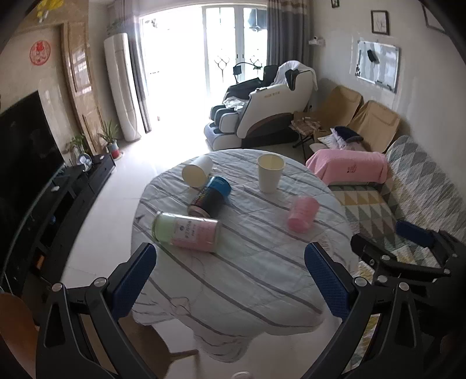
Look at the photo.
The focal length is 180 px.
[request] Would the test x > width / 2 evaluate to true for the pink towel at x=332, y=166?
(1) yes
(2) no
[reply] 1
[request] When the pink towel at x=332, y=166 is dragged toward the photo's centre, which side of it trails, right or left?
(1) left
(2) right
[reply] 2
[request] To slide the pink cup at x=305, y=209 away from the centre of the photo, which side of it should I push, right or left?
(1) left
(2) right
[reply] 1
